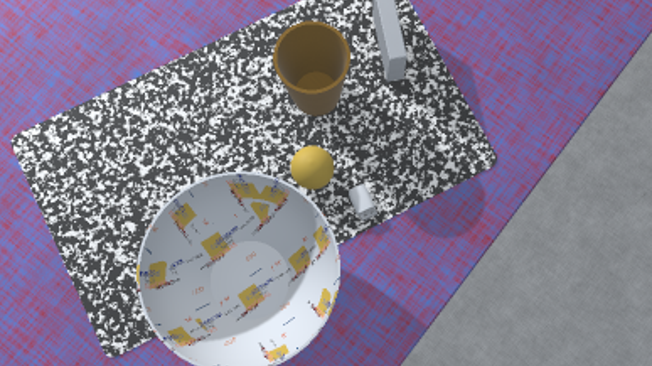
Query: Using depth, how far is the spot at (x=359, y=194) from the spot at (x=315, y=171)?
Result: 4.9 cm
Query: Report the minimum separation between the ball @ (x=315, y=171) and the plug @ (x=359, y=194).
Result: 2.0 cm
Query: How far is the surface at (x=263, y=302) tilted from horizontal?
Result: 0°
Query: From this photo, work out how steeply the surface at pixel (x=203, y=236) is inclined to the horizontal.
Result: 46°
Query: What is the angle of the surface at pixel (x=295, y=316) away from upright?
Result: 44°
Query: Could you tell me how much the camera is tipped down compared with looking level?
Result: 76°
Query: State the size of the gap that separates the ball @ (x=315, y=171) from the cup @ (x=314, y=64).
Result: 3.4 cm
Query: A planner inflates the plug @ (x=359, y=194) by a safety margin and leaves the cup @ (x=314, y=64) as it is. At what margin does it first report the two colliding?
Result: 7.7 cm
